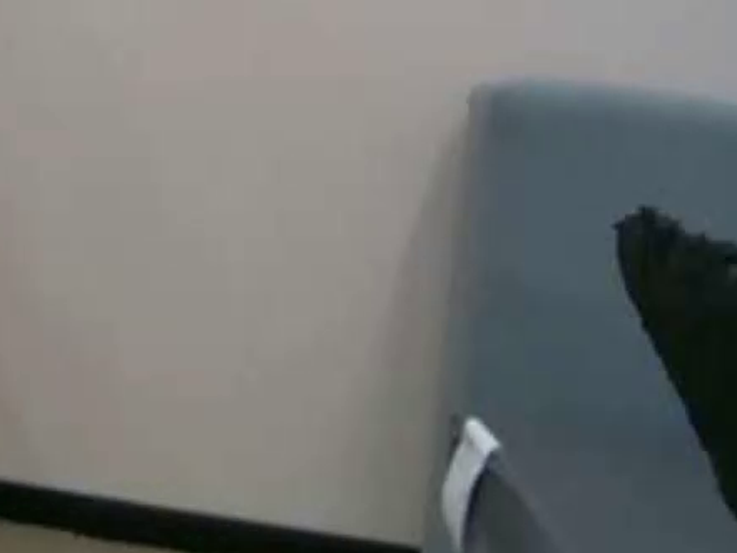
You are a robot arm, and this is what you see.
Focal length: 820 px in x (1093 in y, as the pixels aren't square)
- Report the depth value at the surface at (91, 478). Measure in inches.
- 46.5 inches
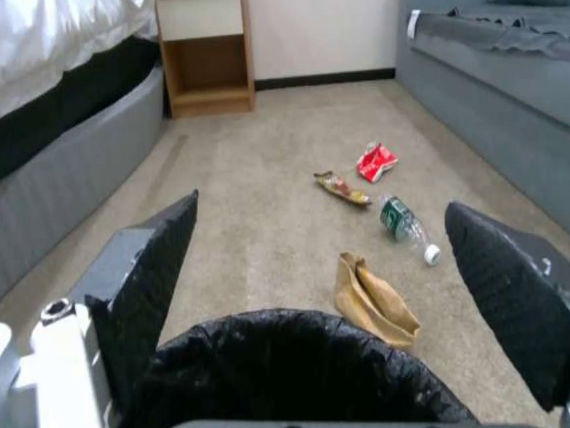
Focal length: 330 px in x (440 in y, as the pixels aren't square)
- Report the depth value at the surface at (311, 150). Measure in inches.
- 47.8 inches
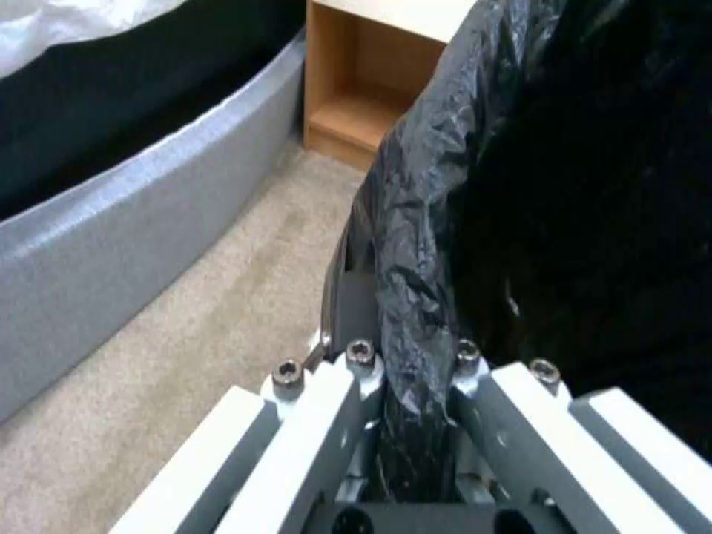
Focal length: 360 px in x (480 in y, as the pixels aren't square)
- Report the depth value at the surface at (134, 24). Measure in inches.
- 18.6 inches
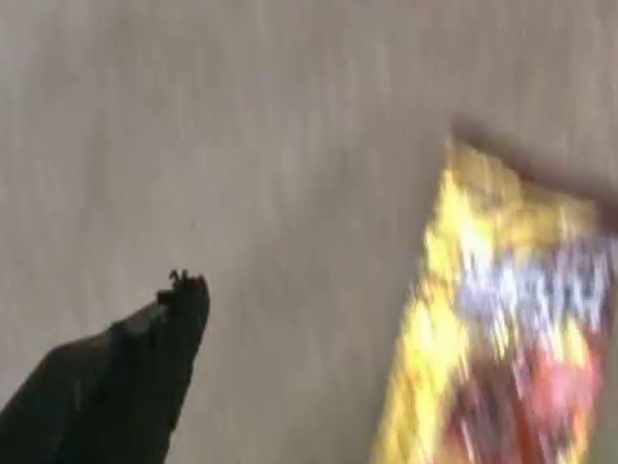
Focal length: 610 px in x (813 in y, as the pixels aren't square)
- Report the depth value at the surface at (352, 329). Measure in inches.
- 9.0 inches
